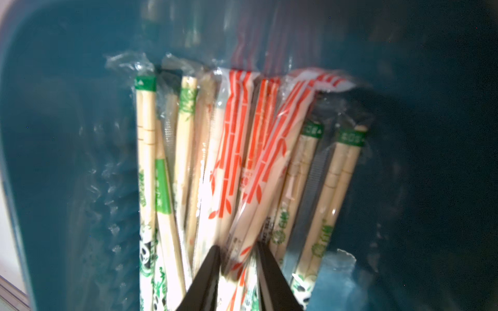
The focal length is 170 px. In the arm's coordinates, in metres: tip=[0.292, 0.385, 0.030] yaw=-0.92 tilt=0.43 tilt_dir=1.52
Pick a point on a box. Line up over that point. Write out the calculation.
Box: pixel (68, 135)
Going straight down, the gripper lands at: (243, 254)
Gap right in the picture ~ -0.073 m
Gap up in the picture ~ 0.061 m
Picture right, in the arm's axes = (cos(yaw), sin(yaw)) = (cos(-0.92), sin(-0.92)) = (0.606, -0.796)
Picture up, in the arm's axes = (-sin(yaw), cos(yaw)) = (0.796, 0.606)
Move = gap right * picture right + gap up * picture up = -0.073 * (0.606, -0.796) + 0.061 * (0.796, 0.606) = (0.004, 0.095) m
New position = tip + move = (0.292, 0.385) + (0.004, 0.095) = (0.296, 0.480) m
Distance to move = sqrt(0.004**2 + 0.095**2) = 0.095 m
Already lined up (within 0.02 m)? 0.095 >= 0.02, so no
